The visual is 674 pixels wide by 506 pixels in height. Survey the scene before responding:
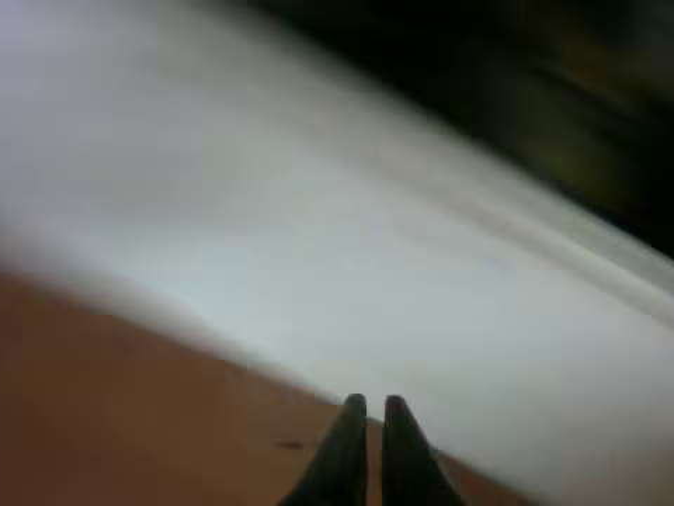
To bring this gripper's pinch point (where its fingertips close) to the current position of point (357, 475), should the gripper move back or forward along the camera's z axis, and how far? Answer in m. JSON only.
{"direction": "back", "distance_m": 0.029}

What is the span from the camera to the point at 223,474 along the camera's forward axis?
50.9 centimetres

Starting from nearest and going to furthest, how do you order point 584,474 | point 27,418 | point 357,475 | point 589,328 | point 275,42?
1. point 357,475
2. point 275,42
3. point 589,328
4. point 27,418
5. point 584,474

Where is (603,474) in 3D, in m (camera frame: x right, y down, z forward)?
(0.331, 0.275, 0.535)

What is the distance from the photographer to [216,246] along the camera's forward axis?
49.6 centimetres

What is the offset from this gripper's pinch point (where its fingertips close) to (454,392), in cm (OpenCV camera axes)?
(13.1, 13.1, 43.7)

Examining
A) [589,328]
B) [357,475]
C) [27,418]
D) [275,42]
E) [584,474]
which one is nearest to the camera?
[357,475]

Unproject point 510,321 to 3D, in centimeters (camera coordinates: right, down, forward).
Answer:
(17.3, 6.8, 44.0)

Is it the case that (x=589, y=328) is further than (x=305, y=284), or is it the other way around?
(x=305, y=284)

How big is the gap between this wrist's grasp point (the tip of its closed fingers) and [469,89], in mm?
346

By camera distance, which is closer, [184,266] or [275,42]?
[275,42]

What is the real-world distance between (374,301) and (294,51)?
0.256 metres

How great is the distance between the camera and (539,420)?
1.686ft

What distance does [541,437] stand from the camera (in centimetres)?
53.1

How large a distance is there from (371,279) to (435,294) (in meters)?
0.067

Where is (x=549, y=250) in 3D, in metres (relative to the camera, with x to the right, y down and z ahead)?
(0.181, -0.002, 0.372)

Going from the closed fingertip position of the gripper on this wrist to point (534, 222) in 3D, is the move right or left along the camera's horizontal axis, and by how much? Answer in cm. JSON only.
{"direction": "right", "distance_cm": 15.3}

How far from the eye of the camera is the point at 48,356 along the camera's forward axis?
1.705 ft

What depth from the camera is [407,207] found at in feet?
1.291

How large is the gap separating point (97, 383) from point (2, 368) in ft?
0.292

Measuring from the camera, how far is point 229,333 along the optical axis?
58.3 cm

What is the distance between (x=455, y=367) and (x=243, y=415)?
0.257 m

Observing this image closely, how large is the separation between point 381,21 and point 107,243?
0.387 meters

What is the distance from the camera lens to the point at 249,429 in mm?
546

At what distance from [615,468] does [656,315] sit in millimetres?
258

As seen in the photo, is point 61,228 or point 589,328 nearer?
point 589,328

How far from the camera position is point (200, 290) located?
1.799 feet
